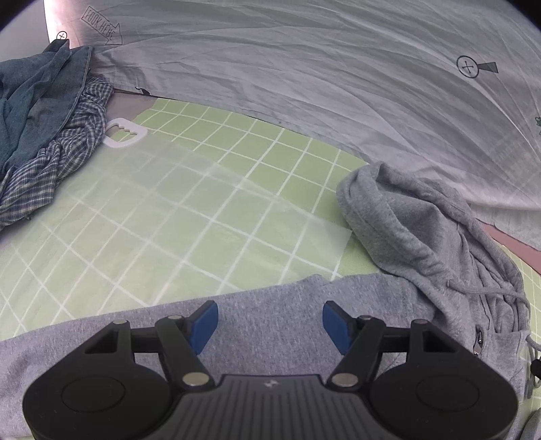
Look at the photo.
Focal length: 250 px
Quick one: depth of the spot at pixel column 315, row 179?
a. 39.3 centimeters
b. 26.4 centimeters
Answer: b. 26.4 centimeters
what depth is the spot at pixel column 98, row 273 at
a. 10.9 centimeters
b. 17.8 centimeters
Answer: b. 17.8 centimeters
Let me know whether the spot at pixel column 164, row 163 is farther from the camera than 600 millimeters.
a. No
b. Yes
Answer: a. No
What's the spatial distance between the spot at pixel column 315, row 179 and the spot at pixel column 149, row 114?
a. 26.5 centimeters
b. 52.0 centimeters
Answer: a. 26.5 centimeters
